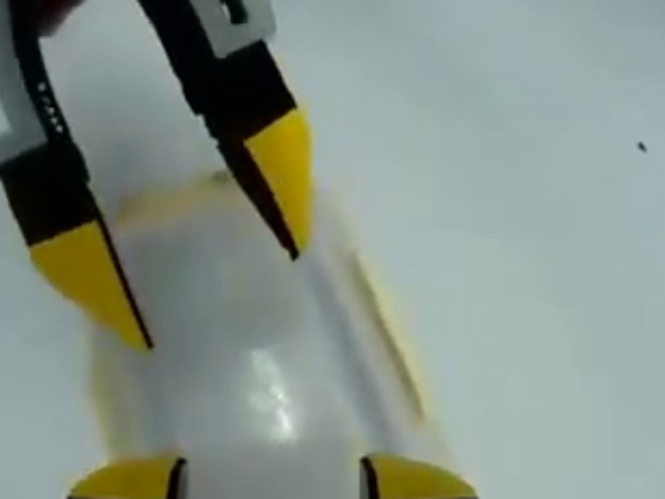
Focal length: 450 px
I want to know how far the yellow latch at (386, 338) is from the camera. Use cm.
24 centimetres.
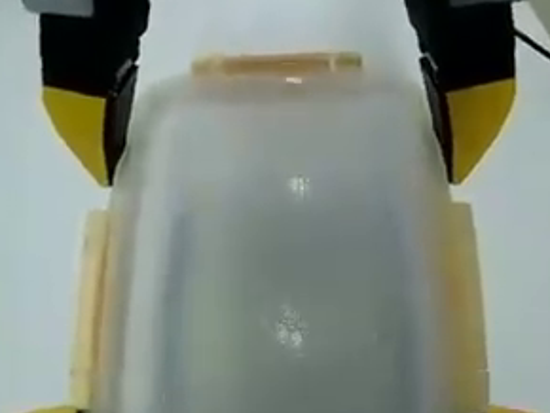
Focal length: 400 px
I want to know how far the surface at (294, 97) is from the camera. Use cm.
18 centimetres.
